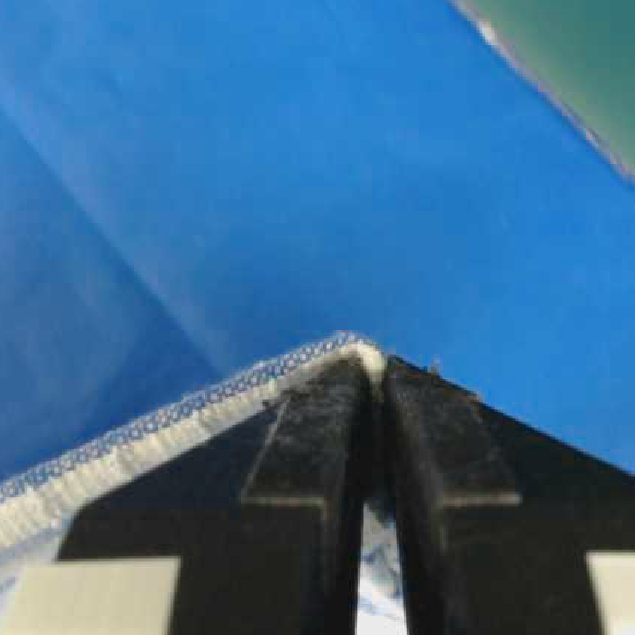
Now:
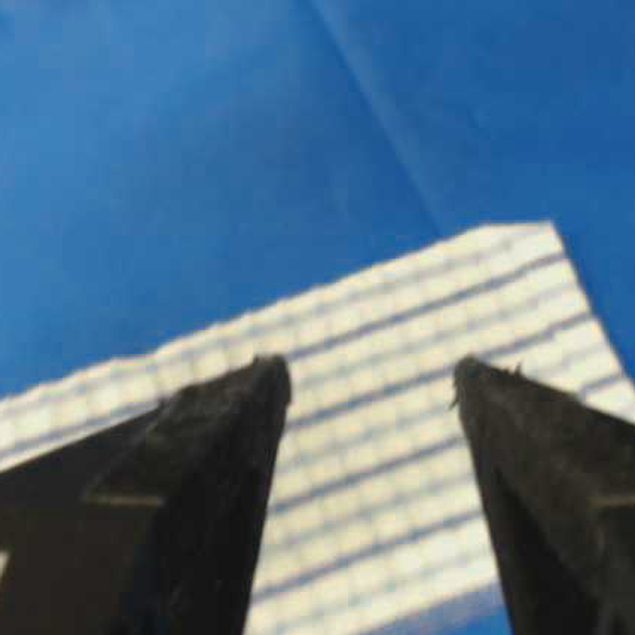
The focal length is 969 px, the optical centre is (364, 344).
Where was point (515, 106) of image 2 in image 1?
[129, 39]
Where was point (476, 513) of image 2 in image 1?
hidden
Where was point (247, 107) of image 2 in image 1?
out of view
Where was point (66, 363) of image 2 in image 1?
out of view
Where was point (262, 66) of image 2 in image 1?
out of view
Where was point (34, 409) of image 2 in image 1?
out of view
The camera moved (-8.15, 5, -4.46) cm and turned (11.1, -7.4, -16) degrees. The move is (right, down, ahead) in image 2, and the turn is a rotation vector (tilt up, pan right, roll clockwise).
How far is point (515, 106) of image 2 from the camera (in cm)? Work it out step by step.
In image 1: (129, 39)
Lens distortion: small
With the camera's turn undone = (129, 39) rotated by (-11.1, 7.4, 16) degrees = (326, 205)
Disparity in x = 326 - 515 = -189 px
Pixels from centre = 326 - 364 = -38 px
Depth = (focal length * move right - pixels from centre * move ahead) / disparity = (969 * (-8.15) - (-38) * (-4.46)) / (-189) = (-7897.35 - 169.48) / (-189) = -8066.83 / (-189) = 42.7 cm
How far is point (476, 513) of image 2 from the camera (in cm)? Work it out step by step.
In image 1: hidden, so can't triangulate
Depth ~ 33.8 cm
